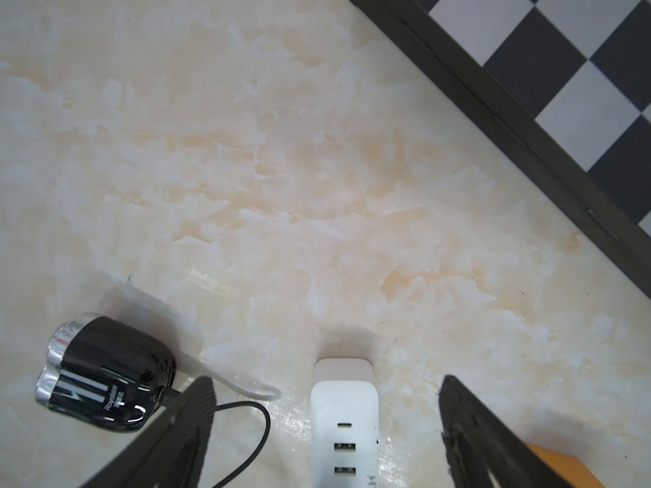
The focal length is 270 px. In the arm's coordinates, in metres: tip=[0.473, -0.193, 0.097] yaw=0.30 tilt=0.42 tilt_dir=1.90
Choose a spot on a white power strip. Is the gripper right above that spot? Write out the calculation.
White power strip: at (343, 399)
Going straight down, the gripper lands at: (329, 313)
Offset right in the picture ≈ 0.008 m
Offset up in the picture ≈ -0.039 m
Picture right, in the arm's axes = (cos(yaw), sin(yaw)) = (cos(0.30), sin(0.30)) = (0.955, 0.296)
Picture up, in the arm's axes = (-sin(yaw), cos(yaw)) = (-0.296, 0.955)
Move = offset right × picture right + offset up × picture up = 0.008 × (0.955, 0.296) + (-0.039) × (-0.296, 0.955) = (0.019, -0.035) m
Goal = tip + move = (0.473, -0.193) + (0.019, -0.035) = (0.492, -0.228) m
Length of the move = √(0.019² + (-0.035)²) = 0.040 m
Lined up (within 0.02 m)? 0.040 ≥ 0.02, so no
